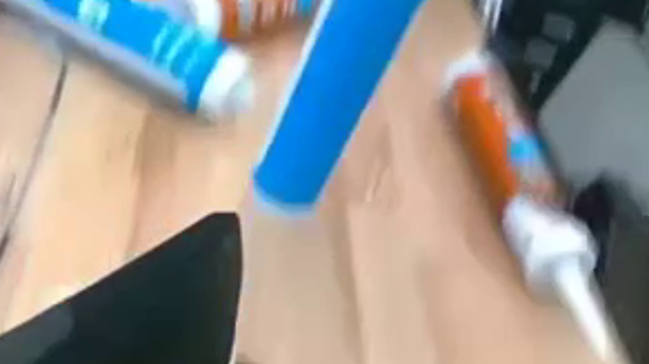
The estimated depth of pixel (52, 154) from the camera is 17.3 in.
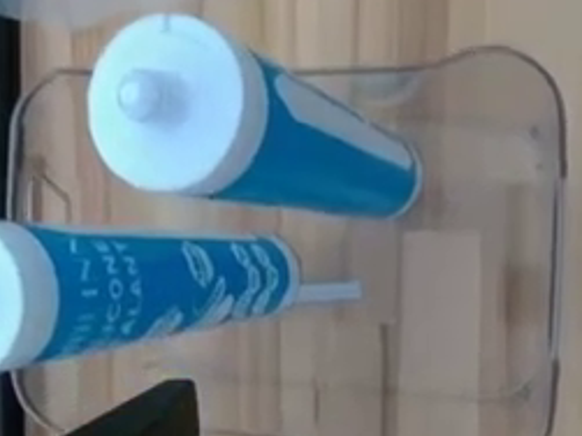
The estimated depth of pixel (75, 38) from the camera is 19.4 in.
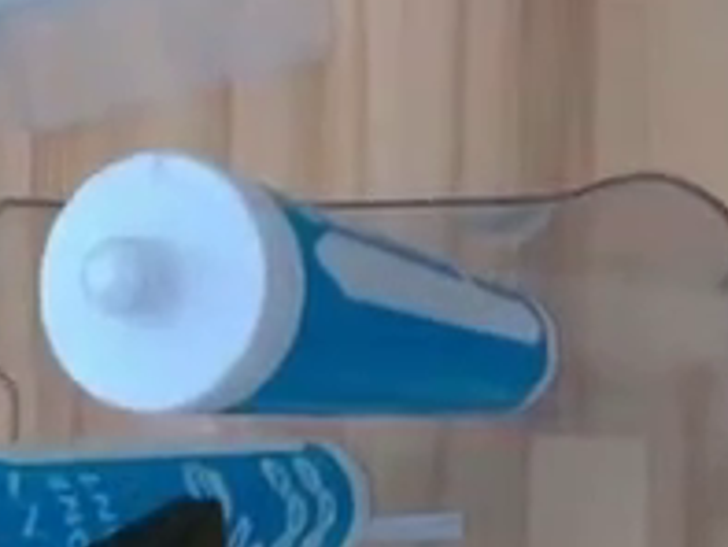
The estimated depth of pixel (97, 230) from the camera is 8.9 in.
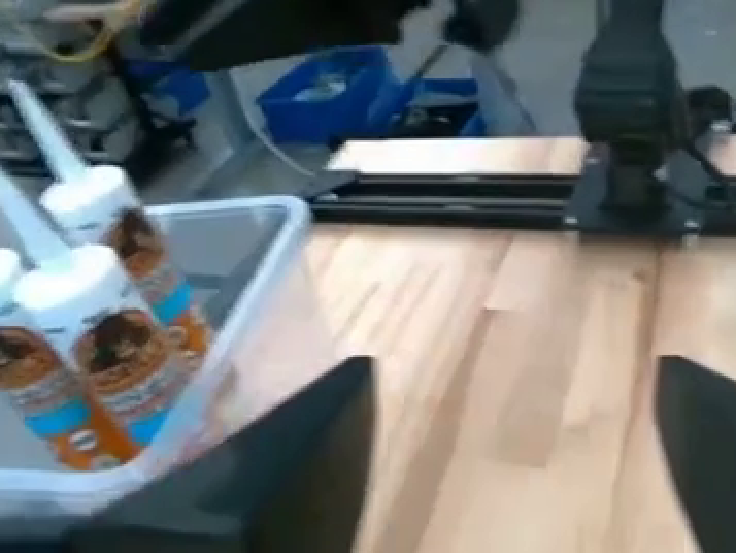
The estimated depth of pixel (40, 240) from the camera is 14.0 in.
